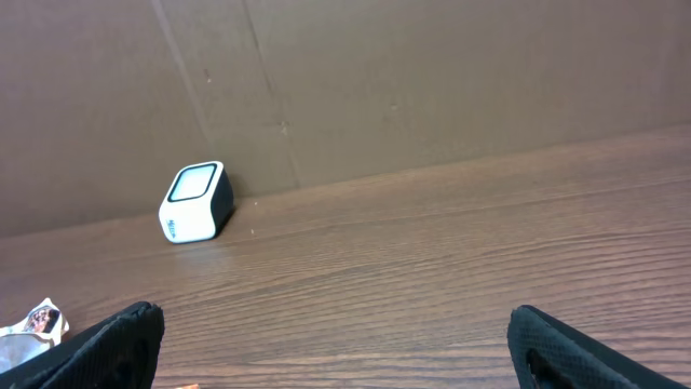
Query: Camera distance of pixel (x=579, y=97)?
Result: The depth is 554 millimeters.
Query: the depth at pixel (x=27, y=184)?
Result: The camera is 725 millimeters from pixel (x=27, y=184).
Query: Report the depth value at pixel (x=477, y=241).
Result: The depth is 407 millimeters.
Query: Estimate depth: pixel (x=408, y=373).
Result: Close to 278 millimeters.
Query: Seen from the camera, which is farther off, pixel (x=456, y=83) or pixel (x=415, y=321)?
Result: Pixel (x=456, y=83) is the more distant one.
Query: camera to pixel (x=485, y=358) distance pls
Result: Around 275 millimeters.
